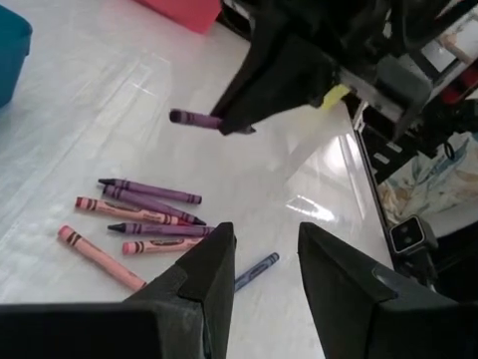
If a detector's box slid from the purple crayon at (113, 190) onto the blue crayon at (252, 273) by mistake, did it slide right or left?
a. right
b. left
a
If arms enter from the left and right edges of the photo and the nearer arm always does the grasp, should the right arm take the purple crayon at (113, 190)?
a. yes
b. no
b
